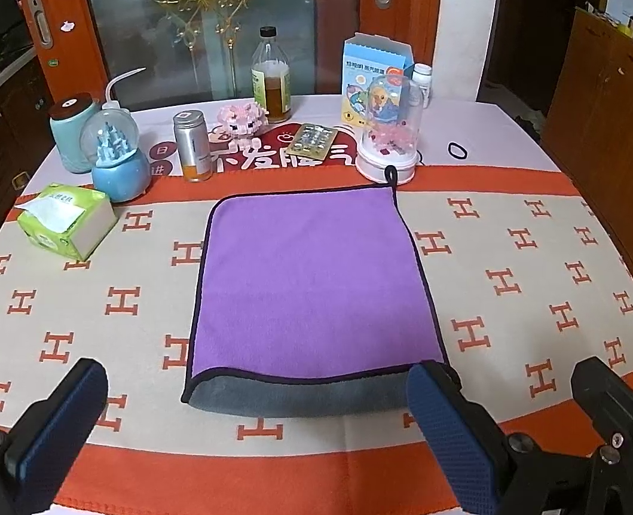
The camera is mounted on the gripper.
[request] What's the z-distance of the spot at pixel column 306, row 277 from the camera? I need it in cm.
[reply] approximately 46.3 cm
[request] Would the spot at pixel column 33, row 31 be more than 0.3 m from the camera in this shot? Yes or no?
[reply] yes
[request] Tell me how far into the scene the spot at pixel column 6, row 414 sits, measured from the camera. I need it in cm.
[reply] approximately 29.6 cm
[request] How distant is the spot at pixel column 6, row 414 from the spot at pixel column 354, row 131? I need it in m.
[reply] approximately 0.755 m
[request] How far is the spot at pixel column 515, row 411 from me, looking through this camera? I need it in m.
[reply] approximately 0.361 m
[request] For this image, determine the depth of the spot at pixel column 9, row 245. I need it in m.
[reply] approximately 0.467 m
